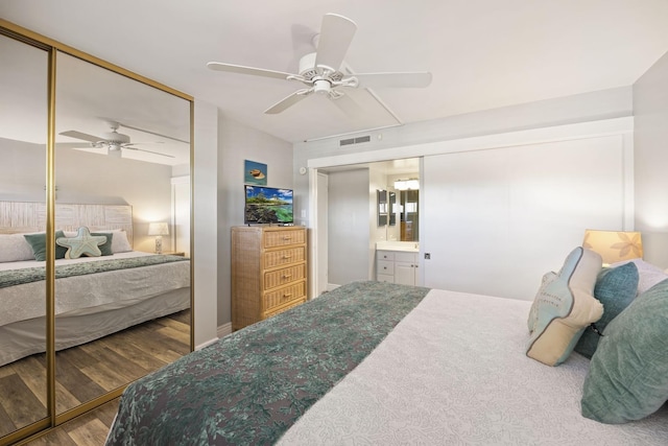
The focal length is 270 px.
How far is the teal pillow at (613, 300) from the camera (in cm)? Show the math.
Opposite edges: (621, 264), (590, 358)
Physical size ~ 38.9 cm
Size in the image = sqrt((621 - 590)**2 + (358 - 264)**2) = 99 px
Depth = focal length * physical size / size in the image = 270 * 38.9 / 99 = 106.1 cm
